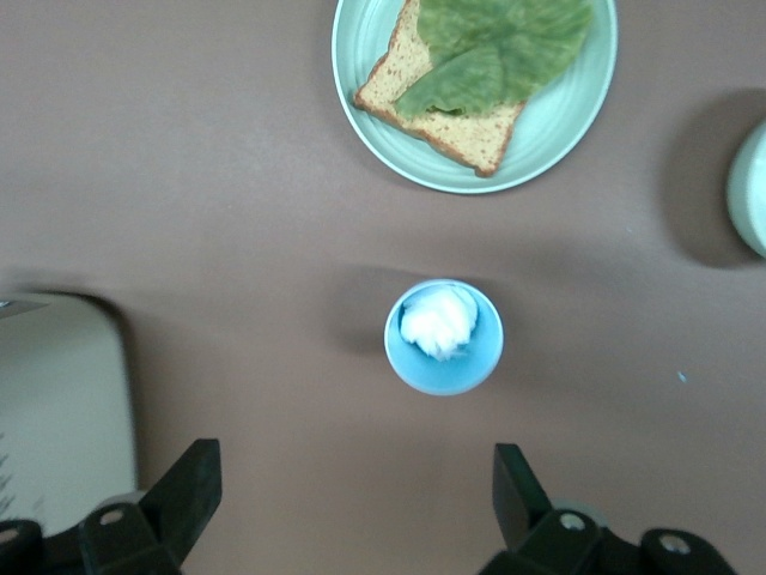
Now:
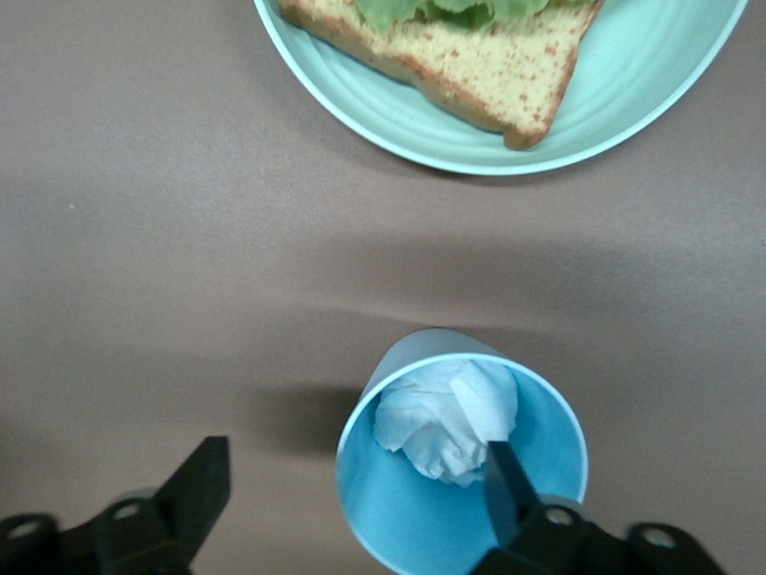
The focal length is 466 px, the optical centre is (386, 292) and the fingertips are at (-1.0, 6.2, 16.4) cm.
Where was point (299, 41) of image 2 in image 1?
[362, 116]
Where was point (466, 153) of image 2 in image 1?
[453, 180]
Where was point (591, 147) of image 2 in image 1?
[523, 176]
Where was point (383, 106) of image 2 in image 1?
[407, 152]
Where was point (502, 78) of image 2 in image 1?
[471, 141]
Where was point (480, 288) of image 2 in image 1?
[462, 255]
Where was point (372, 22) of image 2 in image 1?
[403, 115]
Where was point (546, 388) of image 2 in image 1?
[492, 311]
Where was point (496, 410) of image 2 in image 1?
[464, 316]
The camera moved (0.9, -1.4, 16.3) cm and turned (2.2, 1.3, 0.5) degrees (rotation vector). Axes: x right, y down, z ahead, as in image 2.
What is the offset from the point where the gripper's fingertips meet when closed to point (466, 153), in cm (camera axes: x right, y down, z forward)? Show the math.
Match in image 1: (453, 180)
Lens distortion: small
With the camera's turn undone = (453, 180) rotated by (-2.2, -1.3, -0.5) degrees = (441, 199)
Shift in y = 199 - 153 = 46 px
Pixels from centre = 199 - 292 = -93 px
Depth = (focal length * move down - pixels from centre * move ahead) / shift = (466 * (-1.4) - (-93) * 16.3) / 46 = (-652.4 - (-1515.9)) / 46 = 863.5 / 46 = 18.8 cm
Right of the camera = (x - centre x) * depth / focal length = (466 - 386) * 18.8 / 466 = 3.2 cm
Down from the camera = (y - centre y) * depth / focal length = (153 - 292) * 18.8 / 466 = -5.6 cm
Offset = (right, down, depth) - fingertips = (3.2, -5.6, 18.8) - (-1.0, 6.2, 16.4) = (4.2, -11.8, 2.4) cm
Is that point where the fingertips would close? no
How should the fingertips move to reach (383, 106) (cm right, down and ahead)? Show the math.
Match in image 1: (407, 152)
Lens distortion: small
With the camera's turn undone = (407, 152) rotated by (-2.2, -1.3, -0.5) degrees = (395, 171)
Shift in y = 171 - 106 = 65 px
Pixels from centre = 171 - 292 = -121 px
Depth = (focal length * move down - pixels from centre * move ahead) / shift = (466 * (-1.4) - (-121) * 16.3) / 65 = (-652.4 - (-1972.3)) / 65 = 1319.9 / 65 = 20.3 cm
Right of the camera = (x - centre x) * depth / focal length = (383 - 386) * 20.3 / 466 = -0.1 cm
Down from the camera = (y - centre y) * depth / focal length = (106 - 292) * 20.3 / 466 = -8.1 cm
Offset = (right, down, depth) - fingertips = (-0.1, -8.1, 20.3) - (-1.0, 6.2, 16.4) = (0.9, -14.3, 3.9) cm
Is that point where the fingertips would close? no
